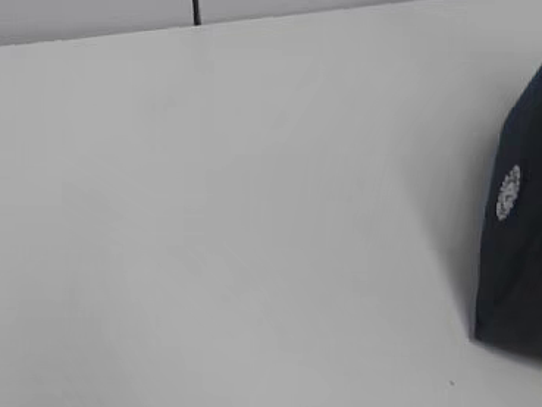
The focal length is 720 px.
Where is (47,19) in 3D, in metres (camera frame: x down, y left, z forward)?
(-0.133, 0.161, 0.519)

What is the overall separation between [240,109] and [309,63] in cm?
6.3

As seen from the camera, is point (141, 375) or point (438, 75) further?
point (438, 75)

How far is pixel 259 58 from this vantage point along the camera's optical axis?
0.478 m

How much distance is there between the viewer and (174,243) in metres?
0.382

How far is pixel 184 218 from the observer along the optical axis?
393 mm

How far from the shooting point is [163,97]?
1.483 feet

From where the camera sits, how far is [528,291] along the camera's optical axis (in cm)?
31.2

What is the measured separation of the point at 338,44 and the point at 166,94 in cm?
12.4

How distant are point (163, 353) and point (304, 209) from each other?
113 mm

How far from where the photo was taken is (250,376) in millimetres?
334

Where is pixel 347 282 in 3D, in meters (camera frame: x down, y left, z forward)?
(0.041, -0.039, 0.369)

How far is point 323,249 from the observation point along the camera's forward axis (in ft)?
1.254

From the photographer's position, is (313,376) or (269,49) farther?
(269,49)

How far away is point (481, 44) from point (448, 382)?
25.8cm

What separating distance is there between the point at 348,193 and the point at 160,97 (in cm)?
13.6

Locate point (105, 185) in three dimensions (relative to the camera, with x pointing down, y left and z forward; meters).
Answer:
(-0.010, 0.094, 0.405)

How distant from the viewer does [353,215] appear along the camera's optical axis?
15.65 inches

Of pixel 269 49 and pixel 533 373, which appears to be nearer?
pixel 533 373

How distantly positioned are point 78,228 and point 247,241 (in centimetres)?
9.1

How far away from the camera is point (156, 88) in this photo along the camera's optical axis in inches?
17.98
